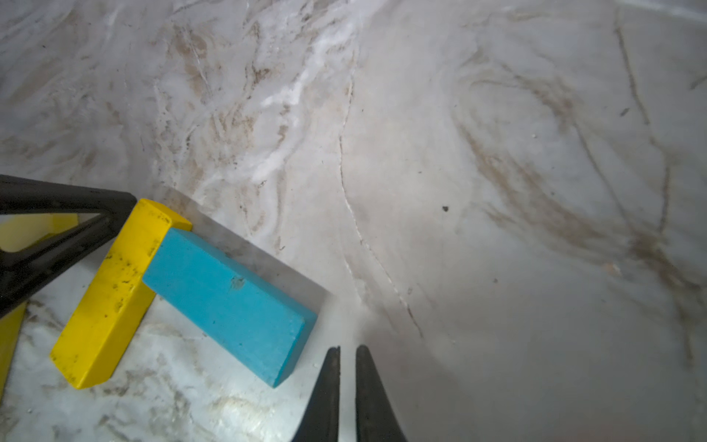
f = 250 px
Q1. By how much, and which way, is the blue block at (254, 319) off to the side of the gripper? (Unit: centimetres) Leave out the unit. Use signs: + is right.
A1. -4.2

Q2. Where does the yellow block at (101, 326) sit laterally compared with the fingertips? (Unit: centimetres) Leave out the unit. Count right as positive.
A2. -12.7

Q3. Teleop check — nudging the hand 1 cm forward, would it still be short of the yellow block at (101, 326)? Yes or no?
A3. Yes

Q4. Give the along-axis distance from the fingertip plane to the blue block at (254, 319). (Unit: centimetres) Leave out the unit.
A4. 1.6

